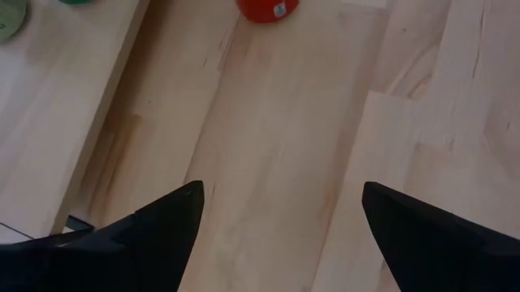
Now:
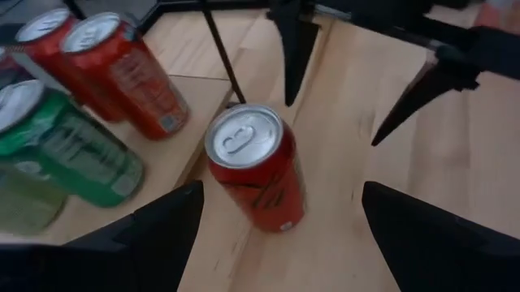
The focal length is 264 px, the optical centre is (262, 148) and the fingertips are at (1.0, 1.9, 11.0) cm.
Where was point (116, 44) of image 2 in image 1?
out of view
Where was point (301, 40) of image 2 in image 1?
out of view
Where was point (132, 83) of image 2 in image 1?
out of view
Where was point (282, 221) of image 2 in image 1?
[275, 2]
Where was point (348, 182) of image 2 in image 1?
out of view
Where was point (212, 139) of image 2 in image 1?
out of view
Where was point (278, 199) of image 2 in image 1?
out of view
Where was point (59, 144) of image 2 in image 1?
out of view
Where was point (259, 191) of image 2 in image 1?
out of view
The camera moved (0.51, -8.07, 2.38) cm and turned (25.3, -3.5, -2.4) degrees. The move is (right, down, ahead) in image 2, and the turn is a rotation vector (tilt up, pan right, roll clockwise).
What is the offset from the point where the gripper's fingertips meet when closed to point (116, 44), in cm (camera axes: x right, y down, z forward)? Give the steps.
Match in image 1: out of view, so can't triangulate
Depth ≈ 21.7 cm
Right of the camera ≈ -12.1 cm
Down from the camera ≈ -8.7 cm
From the fingertips = (right, down, depth) - fingertips = (-12.1, -8.7, 21.7) - (1.0, 1.9, 11.0) = (-13.1, -10.6, 10.7) cm
Between the fingers? no
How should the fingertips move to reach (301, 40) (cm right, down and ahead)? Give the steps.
Match in image 1: out of view, so can't triangulate
Depth ≈ 20.6 cm
Right of the camera = (x - centre x) × depth / focal length = (301 - 262) × 20.6 / 264 = 3.0 cm
Down from the camera = (y - centre y) × depth / focal length = (40 - 148) × 20.6 / 264 = -8.4 cm
From the fingertips = (right, down, depth) - fingertips = (3.0, -8.4, 20.6) - (1.0, 1.9, 11.0) = (2.0, -10.3, 9.6) cm
Between the fingers? no
